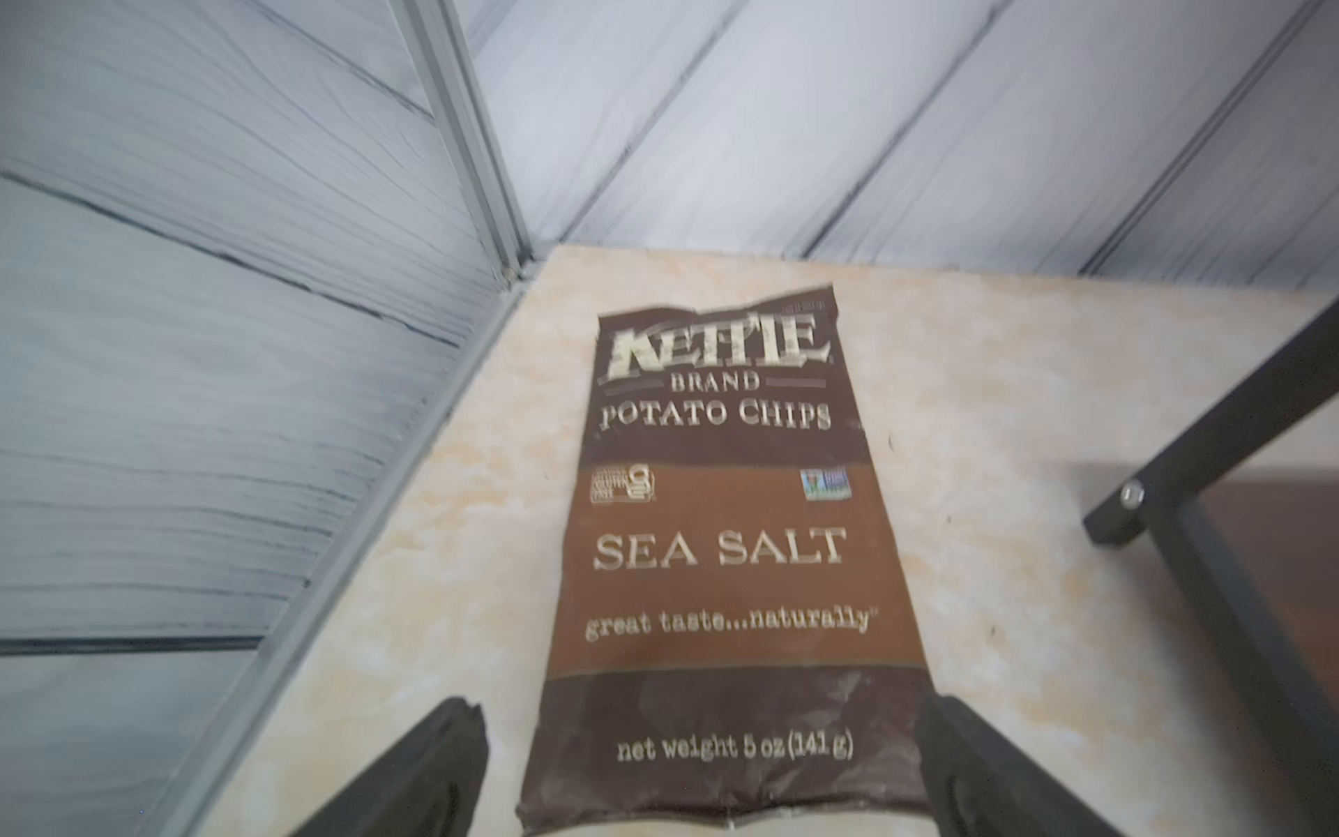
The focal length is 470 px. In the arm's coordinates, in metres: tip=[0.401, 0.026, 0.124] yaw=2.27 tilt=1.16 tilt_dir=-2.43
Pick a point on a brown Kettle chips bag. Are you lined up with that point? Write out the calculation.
Brown Kettle chips bag: at (723, 542)
Where the gripper would land if it went straight down: (685, 762)
Error right in the picture ≈ 0.018 m
Error up in the picture ≈ 0.079 m
Picture right, in the arm's axes = (cos(yaw), sin(yaw)) = (cos(2.27), sin(2.27)) = (-0.644, 0.765)
Picture up, in the arm's axes = (-sin(yaw), cos(yaw)) = (-0.765, -0.644)
Move = error right × picture right + error up × picture up = 0.018 × (-0.644, 0.765) + 0.079 × (-0.765, -0.644) = (-0.072, -0.037) m
Goal = tip + move = (0.401, 0.026) + (-0.072, -0.037) = (0.329, -0.011) m
Length of the move = √((-0.072)² + (-0.037)²) = 0.081 m
Lined up (within 0.02 m)? 0.081 ≥ 0.02, so no
